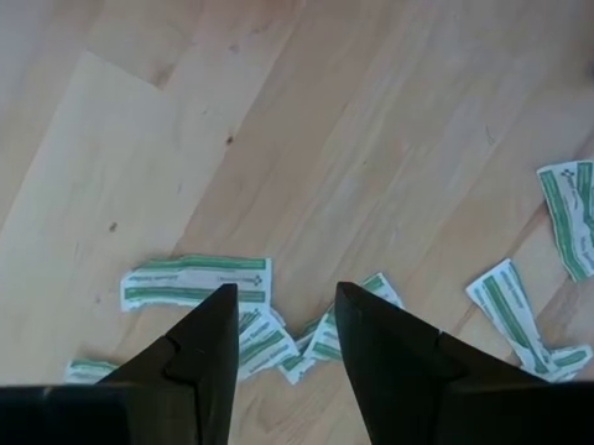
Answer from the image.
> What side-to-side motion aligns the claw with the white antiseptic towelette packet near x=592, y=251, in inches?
Right: 8.3 inches.
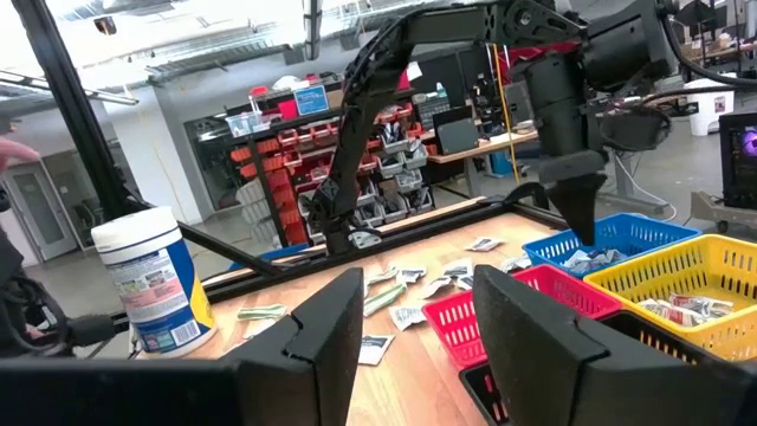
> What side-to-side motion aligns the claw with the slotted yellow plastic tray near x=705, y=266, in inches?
Right: 12.8 inches.
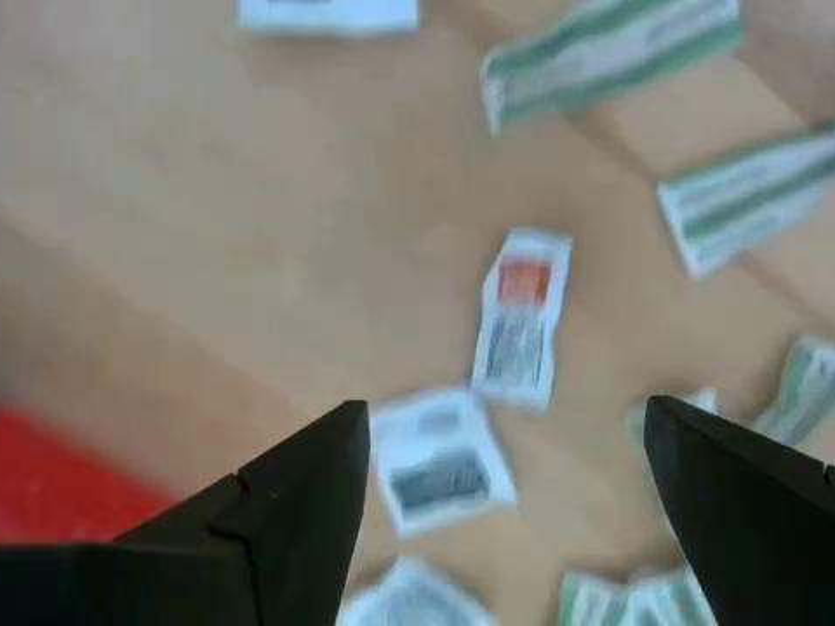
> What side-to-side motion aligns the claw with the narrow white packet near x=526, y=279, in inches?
Right: 0.6 inches.
